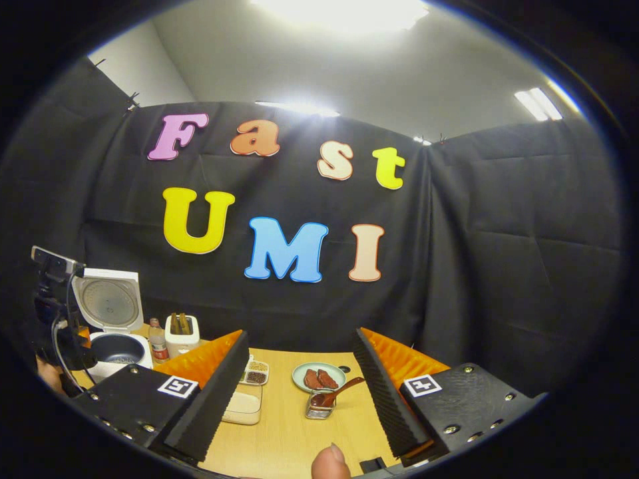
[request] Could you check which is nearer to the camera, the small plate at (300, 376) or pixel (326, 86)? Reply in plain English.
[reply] Checking the small plate at (300, 376) against pixel (326, 86), the one with less depth is the small plate at (300, 376).
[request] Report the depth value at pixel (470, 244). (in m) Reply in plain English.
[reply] The range from the camera to pixel (470, 244) is 0.782 m.
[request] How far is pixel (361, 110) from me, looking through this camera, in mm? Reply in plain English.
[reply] In camera coordinates, pixel (361, 110) has a depth of 2185 mm.
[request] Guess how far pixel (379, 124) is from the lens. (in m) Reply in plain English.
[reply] The camera is separated from pixel (379, 124) by 2.394 m.
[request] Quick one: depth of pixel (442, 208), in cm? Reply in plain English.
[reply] Pixel (442, 208) is at a depth of 98.3 cm.
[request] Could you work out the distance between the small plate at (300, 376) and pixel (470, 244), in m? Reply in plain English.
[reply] Straight-line distance, the small plate at (300, 376) to pixel (470, 244): 0.925 m.
